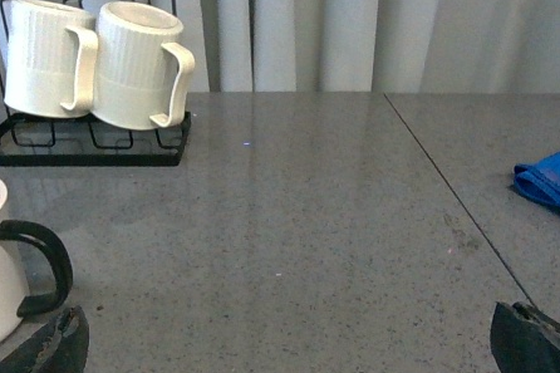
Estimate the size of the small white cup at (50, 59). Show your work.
True span ≈ 10.1 cm
Edge pixels: (45, 115), (56, 4)
Apparent span = √((56 − 45)² + (115 − 4)²) = 112 px
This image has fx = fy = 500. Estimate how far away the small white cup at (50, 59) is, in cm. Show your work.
Distance = focal length × true span ÷ apparent span = 500 × 10.1 ÷ 112 = 45.1 cm
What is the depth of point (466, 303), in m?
0.34
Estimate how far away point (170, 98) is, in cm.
47.7
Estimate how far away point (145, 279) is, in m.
0.36
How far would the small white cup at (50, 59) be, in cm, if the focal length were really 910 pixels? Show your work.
Distance = focal length × true span ÷ apparent span = 910 × 10.1 ÷ 112 = 82.1 cm
